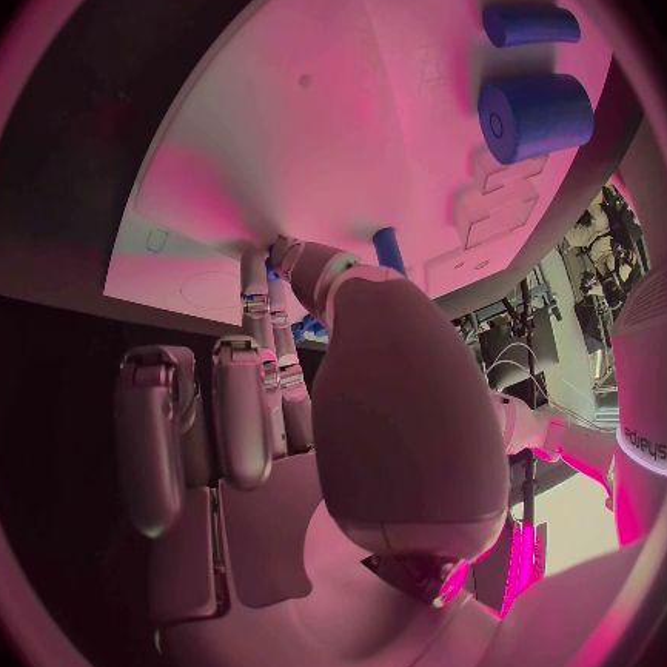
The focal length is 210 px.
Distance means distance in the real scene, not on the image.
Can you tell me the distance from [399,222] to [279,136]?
10.2cm

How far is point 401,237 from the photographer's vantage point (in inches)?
6.41

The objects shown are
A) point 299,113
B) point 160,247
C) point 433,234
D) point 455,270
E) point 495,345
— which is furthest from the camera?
point 495,345

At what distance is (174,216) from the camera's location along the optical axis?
9.1 cm

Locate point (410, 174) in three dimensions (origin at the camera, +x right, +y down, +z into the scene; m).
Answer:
(0.047, -0.076, 0.106)

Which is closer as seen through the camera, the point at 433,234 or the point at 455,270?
the point at 433,234

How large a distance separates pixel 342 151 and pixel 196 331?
25.9 centimetres

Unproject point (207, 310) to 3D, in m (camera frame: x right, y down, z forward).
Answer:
(-0.132, -0.019, 0.191)

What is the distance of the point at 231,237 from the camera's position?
120mm

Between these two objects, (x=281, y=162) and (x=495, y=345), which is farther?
(x=495, y=345)

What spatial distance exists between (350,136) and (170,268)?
0.474 feet

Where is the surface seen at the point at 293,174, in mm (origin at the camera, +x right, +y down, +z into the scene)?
(-20, -65, 93)

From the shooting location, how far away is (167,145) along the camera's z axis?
0.06 metres

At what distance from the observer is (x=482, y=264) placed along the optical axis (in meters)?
0.23

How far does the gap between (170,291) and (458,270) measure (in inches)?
12.66

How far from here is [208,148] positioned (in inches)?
2.67

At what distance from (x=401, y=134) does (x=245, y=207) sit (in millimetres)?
89

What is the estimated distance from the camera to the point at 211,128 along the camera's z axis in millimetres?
61

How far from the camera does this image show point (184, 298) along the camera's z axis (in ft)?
0.53

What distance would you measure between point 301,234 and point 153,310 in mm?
166

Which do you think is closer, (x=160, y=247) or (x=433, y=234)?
(x=160, y=247)

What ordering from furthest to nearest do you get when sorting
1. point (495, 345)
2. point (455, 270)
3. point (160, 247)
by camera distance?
point (495, 345) > point (455, 270) > point (160, 247)

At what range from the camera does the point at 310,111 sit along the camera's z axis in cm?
6.7
